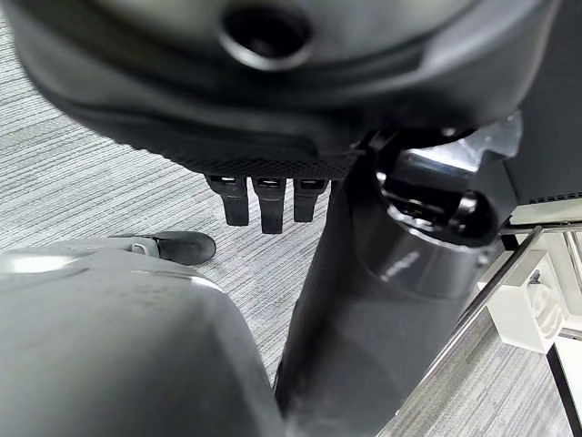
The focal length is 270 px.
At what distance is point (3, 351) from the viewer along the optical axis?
10.5 centimetres

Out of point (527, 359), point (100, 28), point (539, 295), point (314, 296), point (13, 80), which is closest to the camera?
point (100, 28)

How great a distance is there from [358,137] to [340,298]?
0.137 feet

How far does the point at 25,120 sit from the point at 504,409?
5.443 feet

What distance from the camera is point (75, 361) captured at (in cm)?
10.7

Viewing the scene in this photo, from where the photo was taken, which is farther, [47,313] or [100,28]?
[47,313]

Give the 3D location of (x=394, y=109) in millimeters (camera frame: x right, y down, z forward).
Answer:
(18, -23, 53)

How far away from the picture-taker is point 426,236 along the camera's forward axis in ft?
0.20

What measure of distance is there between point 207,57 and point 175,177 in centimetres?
59.1

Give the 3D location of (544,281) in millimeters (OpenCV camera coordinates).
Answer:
(799, 168, 912)

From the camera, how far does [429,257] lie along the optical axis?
62mm

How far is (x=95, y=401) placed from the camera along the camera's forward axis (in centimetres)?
9.7

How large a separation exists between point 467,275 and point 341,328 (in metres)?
0.04

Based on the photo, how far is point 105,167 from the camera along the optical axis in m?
0.53

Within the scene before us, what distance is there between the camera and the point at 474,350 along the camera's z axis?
0.99 m

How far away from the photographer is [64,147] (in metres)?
0.50

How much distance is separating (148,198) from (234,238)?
18.8 cm

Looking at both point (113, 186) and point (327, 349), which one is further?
point (113, 186)

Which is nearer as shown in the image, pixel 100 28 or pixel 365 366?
pixel 100 28

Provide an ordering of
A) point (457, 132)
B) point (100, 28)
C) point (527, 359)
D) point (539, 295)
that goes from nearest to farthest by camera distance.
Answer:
point (100, 28) → point (457, 132) → point (539, 295) → point (527, 359)

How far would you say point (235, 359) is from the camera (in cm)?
12.9

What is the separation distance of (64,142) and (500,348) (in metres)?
1.47

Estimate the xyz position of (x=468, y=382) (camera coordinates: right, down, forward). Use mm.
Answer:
(583, 534, 974)
